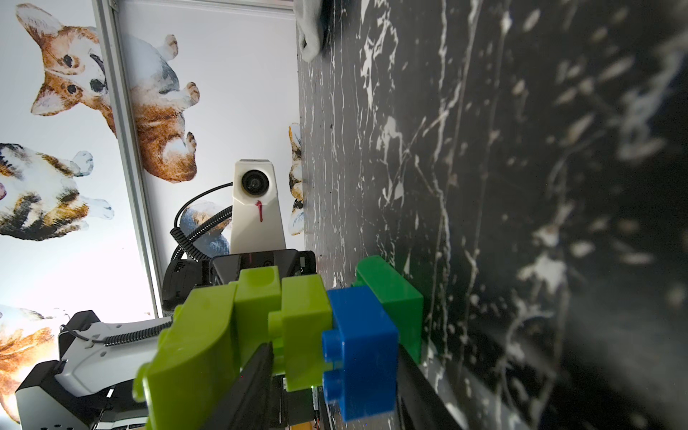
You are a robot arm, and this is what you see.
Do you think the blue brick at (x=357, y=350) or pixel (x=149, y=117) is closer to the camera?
blue brick at (x=357, y=350)

